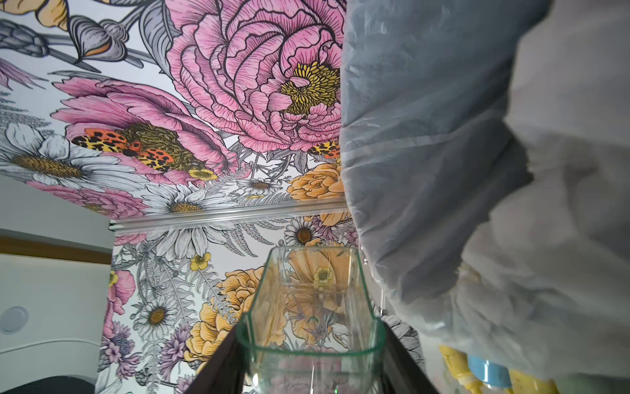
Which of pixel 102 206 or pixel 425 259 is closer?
pixel 425 259

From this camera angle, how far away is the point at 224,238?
2.481ft

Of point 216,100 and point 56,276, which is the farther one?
point 56,276

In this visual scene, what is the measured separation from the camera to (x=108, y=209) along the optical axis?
0.665 meters

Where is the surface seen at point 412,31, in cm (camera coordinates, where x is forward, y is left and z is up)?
(19.6, -9.2, 14.5)

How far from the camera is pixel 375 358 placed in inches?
3.03

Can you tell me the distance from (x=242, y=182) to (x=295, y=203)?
0.220 m

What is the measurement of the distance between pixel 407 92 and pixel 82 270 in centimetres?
229.6

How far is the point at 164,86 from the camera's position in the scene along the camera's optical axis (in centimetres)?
30.8

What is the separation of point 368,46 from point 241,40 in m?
0.153

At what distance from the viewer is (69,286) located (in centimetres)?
150.2

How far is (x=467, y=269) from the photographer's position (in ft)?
0.289

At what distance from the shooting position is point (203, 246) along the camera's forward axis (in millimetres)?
747

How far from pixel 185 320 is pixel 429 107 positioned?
0.800 m

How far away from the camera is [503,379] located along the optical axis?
31.0 cm

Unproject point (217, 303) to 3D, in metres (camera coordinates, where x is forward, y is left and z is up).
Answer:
(0.697, 0.291, -0.287)

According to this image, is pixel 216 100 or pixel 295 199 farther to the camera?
pixel 295 199
